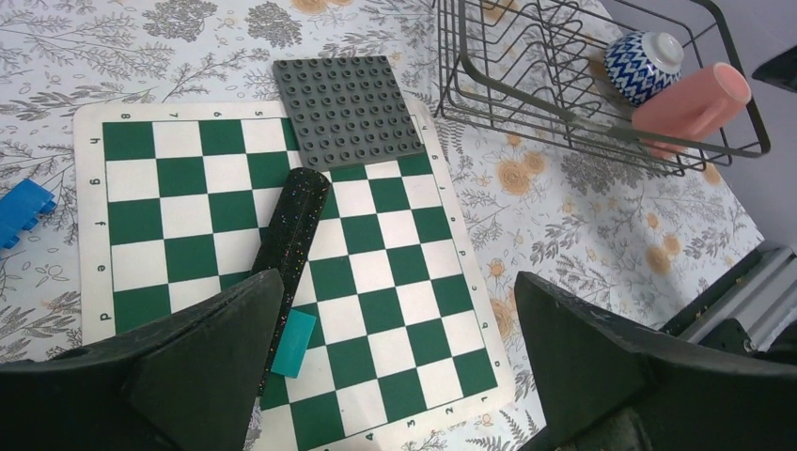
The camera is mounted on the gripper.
### Would packing the teal block at pixel (293, 343) away shrink the tally of items right of the gripper in the camera's view?
No

### To push the teal block at pixel (293, 343) toward the gripper, which side of it should your hand go on, left or right, as seen from the camera?
Left

